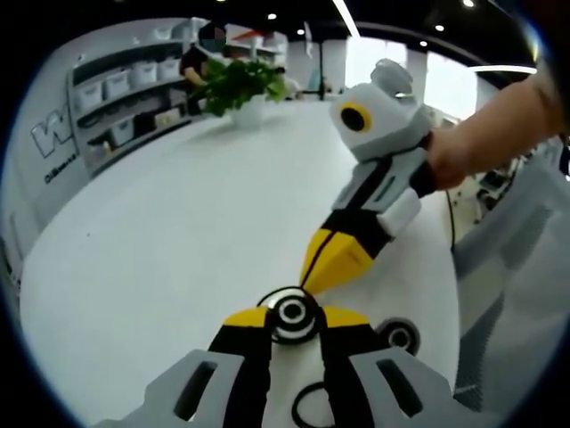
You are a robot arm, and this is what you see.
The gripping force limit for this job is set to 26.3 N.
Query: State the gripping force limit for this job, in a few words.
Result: 26.3 N
Query: Please report the distance between the lens and the spot at pixel (x=287, y=277).
Result: About 173 millimeters.
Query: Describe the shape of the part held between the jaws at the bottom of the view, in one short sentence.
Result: It is round, with concentric rings.
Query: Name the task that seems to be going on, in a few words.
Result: Handling small round parts with two grippers
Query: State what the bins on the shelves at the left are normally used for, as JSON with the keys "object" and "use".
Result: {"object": "bins", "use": "storing and organizing items"}
